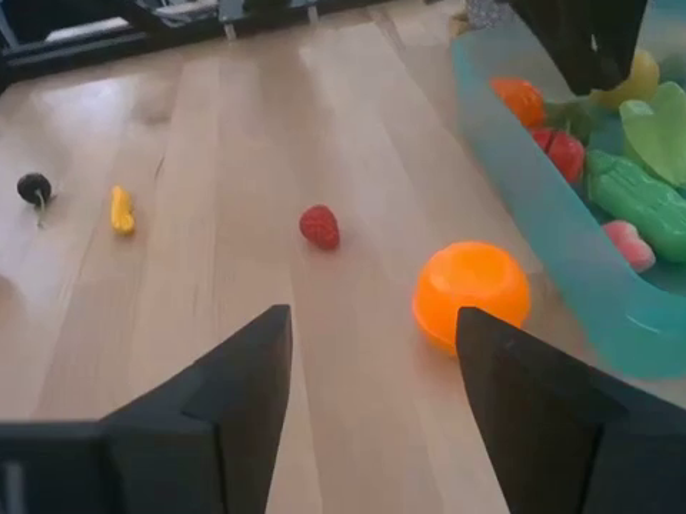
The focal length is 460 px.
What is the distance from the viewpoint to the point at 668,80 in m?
0.358

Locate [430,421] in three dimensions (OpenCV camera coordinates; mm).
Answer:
(40, 74, 209)

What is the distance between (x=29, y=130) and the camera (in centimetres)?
47.9

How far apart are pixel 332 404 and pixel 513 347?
0.502 ft

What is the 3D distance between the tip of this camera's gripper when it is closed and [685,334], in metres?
0.139

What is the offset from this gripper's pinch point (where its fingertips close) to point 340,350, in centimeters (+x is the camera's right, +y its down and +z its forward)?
(-1.0, 3.1, 13.2)

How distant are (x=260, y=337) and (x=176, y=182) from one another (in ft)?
1.052

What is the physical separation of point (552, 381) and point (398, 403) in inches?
6.10

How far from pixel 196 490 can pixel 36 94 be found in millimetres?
649

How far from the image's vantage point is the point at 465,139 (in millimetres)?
358

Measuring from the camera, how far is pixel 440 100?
40.3cm

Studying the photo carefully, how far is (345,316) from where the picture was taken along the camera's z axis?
0.256 m

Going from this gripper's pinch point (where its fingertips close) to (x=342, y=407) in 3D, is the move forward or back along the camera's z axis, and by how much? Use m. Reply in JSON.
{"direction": "forward", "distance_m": 0.110}

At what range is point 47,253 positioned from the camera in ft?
1.080

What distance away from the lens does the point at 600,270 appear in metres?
0.195

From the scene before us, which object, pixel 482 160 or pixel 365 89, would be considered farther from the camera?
pixel 365 89

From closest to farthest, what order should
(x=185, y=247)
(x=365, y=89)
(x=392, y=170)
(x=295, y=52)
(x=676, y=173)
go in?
(x=676, y=173) → (x=185, y=247) → (x=392, y=170) → (x=365, y=89) → (x=295, y=52)

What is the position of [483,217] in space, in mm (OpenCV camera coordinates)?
(90, -25, 296)

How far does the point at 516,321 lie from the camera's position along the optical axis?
0.203m

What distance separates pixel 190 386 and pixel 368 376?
0.171 metres

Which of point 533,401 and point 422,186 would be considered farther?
point 422,186

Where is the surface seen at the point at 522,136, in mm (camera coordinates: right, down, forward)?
(95, -64, 244)

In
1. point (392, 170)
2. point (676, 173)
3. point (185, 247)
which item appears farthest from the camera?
point (392, 170)

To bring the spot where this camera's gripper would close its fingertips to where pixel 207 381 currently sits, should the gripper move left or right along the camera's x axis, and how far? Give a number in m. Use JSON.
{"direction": "left", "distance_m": 0.029}

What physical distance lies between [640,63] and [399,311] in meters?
0.253

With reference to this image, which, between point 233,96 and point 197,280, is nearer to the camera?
point 197,280

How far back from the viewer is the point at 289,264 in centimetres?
28.9
